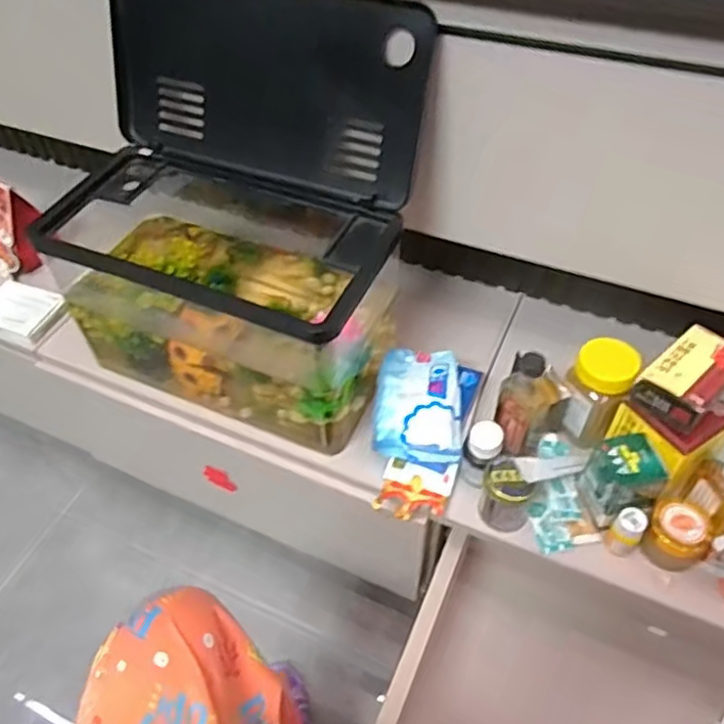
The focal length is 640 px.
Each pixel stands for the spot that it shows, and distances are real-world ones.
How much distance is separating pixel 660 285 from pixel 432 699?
0.57 meters

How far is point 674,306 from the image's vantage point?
79.8 cm

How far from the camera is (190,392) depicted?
2.448 feet

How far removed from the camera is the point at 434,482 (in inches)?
26.09

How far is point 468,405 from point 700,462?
230mm

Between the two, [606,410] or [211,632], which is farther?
[606,410]

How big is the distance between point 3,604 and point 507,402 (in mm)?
805

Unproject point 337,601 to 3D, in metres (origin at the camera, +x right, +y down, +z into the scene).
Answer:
(-0.036, 0.362, 0.961)

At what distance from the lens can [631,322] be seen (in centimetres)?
82.0

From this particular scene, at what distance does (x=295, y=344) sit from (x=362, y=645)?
477 millimetres

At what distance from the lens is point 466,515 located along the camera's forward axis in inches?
25.97

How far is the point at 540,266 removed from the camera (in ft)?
2.72

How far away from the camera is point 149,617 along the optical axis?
491mm

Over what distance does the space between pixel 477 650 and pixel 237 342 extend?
47.9cm

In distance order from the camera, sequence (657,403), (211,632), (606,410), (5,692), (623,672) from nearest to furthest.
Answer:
(211,632) < (657,403) < (606,410) < (623,672) < (5,692)

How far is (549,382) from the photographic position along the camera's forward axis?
663mm

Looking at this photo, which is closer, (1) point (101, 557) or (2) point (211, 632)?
(2) point (211, 632)

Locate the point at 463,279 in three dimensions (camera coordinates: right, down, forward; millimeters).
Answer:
(141, -114, 883)

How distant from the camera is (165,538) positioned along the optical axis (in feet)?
3.21

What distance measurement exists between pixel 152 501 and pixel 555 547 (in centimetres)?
64.5

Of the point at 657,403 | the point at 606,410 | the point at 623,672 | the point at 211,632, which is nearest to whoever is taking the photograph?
the point at 211,632

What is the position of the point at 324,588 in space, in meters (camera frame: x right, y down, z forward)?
(-0.057, 0.346, 0.974)

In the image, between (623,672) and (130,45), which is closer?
(130,45)
